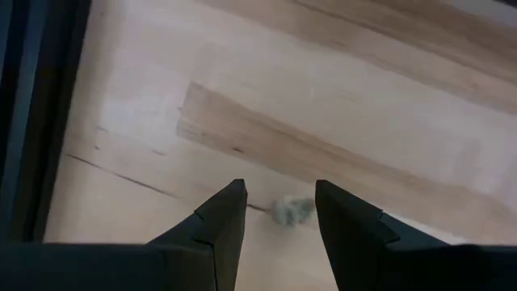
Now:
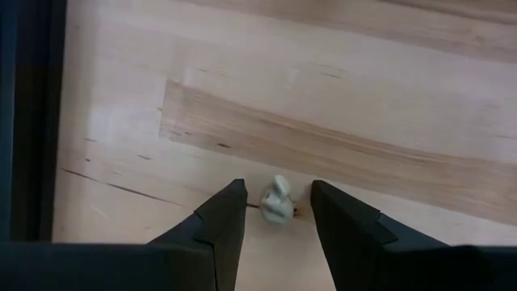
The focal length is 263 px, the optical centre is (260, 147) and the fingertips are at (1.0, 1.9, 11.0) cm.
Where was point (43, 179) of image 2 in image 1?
[48, 162]
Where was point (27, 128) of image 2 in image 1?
[42, 112]
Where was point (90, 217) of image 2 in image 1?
[90, 203]
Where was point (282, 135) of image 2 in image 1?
[294, 147]
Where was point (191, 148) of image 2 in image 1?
[205, 148]
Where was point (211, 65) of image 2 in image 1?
[234, 73]
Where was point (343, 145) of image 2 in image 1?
[347, 162]
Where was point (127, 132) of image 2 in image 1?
[142, 126]
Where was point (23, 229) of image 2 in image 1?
[24, 209]
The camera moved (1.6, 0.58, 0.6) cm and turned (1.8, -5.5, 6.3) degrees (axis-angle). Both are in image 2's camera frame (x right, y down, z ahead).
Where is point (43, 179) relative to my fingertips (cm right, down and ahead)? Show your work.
In image 1: (48, 162)
Lens distortion: small
Corrected for the turn = (48, 162) rotated by (-1.8, 5.5, -6.3) degrees = (89, 189)
Parallax in x = 89 - 43 = 46 px
Pixels from centre = 89 - 260 = -171 px
Depth = (focal length * move right - pixels from centre * move ahead) / parallax = (263 * 1.6 - (-171) * 0.6) / 46 = (420.8 - (-102.6)) / 46 = 523.4 / 46 = 11.4 cm
Right of the camera: about -9.6 cm
Down from the camera: about 1.4 cm
Offset = (right, down, depth) - fingertips = (-9.6, 1.4, 11.4) - (1.0, 1.9, 11.0) = (-10.6, -0.5, 0.4) cm
Is that point where the fingertips would close? no
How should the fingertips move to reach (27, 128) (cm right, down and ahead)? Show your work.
In image 1: (42, 112)
Lens distortion: small
Corrected for the turn = (42, 112) rotated by (-1.8, 5.5, -6.3) degrees = (80, 144)
Parallax in x = 80 - 27 = 53 px
Pixels from centre = 80 - 260 = -180 px
Depth = (focal length * move right - pixels from centre * move ahead) / parallax = (263 * 1.6 - (-180) * 0.6) / 53 = (420.8 - (-108)) / 53 = 528.8 / 53 = 10.0 cm
Right of the camera: about -9.0 cm
Down from the camera: about -0.8 cm
Offset = (right, down, depth) - fingertips = (-9.0, -0.8, 10.0) - (1.0, 1.9, 11.0) = (-10.0, -2.7, -1.0) cm
Is that point where the fingertips would close? no
